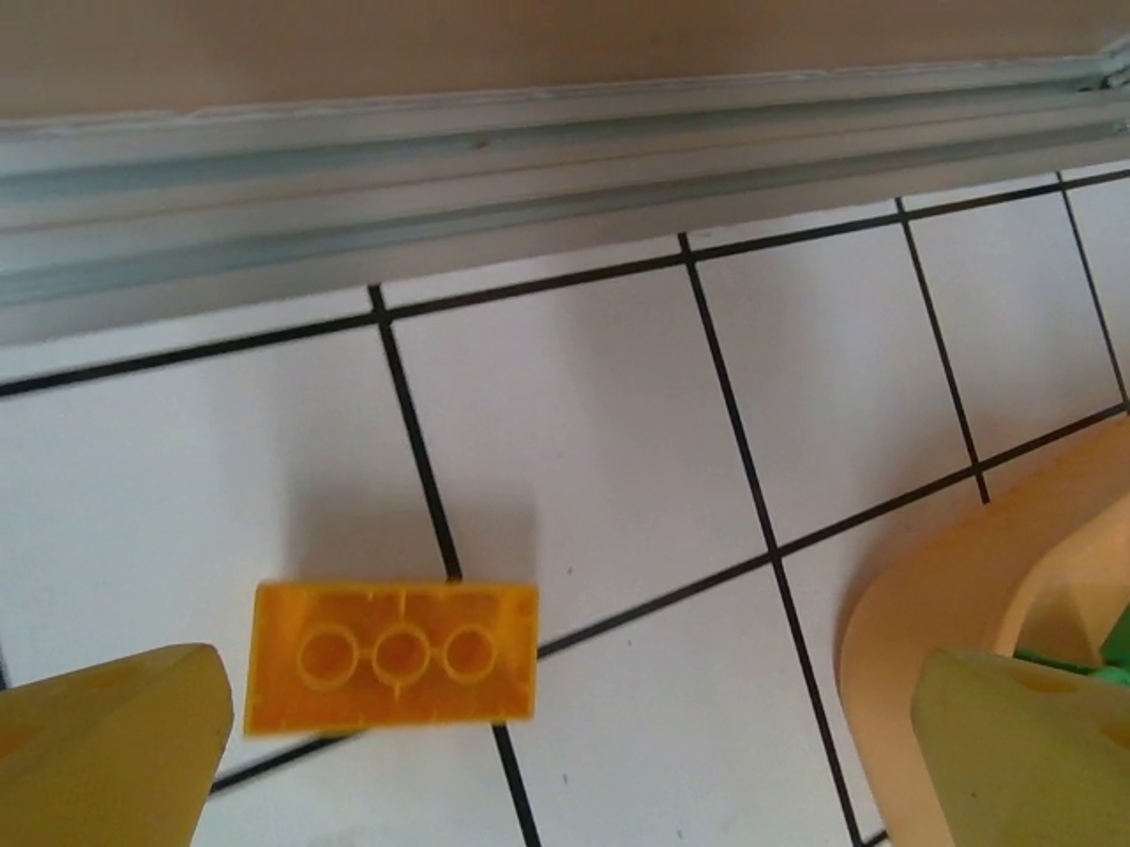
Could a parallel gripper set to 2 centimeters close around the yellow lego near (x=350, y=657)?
no
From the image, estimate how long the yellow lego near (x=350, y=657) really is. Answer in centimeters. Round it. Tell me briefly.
Taking its longest dimension, the yellow lego near (x=350, y=657) measures about 6 centimeters.
